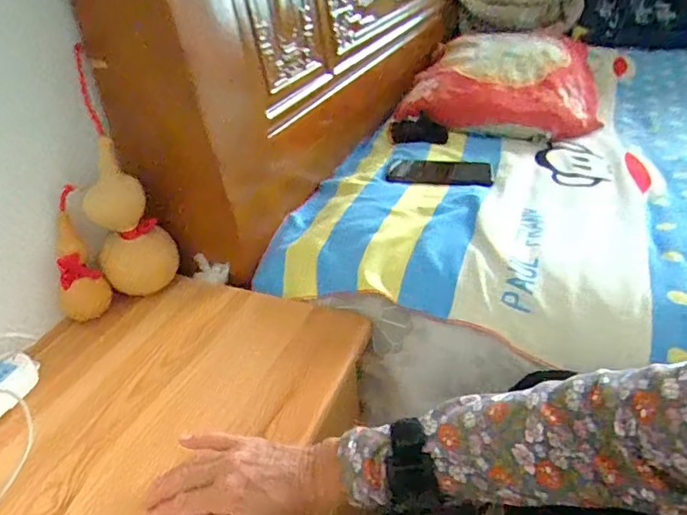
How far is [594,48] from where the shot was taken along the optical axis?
1.421 meters

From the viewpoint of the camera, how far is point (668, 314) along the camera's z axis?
0.567 m

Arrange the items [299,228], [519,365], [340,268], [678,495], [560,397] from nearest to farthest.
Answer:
[678,495] → [560,397] → [519,365] → [340,268] → [299,228]

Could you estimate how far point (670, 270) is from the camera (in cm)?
60.5

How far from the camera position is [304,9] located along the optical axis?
0.790m

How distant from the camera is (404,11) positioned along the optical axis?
48.39 inches

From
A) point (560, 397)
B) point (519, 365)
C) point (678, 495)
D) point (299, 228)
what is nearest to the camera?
point (678, 495)

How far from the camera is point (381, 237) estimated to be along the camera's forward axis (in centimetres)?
65.7

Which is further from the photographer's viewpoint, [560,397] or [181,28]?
[181,28]

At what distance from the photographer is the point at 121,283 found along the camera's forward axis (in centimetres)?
66.4

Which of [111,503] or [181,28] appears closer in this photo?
[111,503]

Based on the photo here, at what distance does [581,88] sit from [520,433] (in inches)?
35.15

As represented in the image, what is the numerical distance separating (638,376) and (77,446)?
1.572 ft

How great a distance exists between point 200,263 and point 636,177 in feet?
2.183

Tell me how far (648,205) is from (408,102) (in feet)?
1.574

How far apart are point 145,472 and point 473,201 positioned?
525 millimetres

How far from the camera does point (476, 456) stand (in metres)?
0.374

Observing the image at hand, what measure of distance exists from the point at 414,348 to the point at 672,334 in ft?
0.860

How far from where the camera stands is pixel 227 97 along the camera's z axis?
30.82 inches

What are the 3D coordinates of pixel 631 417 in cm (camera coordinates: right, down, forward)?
(17.5, 9.8, 33.1)

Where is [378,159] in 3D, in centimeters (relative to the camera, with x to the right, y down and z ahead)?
(6.3, -18.1, 96.7)

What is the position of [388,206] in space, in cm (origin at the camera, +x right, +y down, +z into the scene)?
(6.1, -7.1, 72.7)

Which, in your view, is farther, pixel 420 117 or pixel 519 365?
pixel 420 117
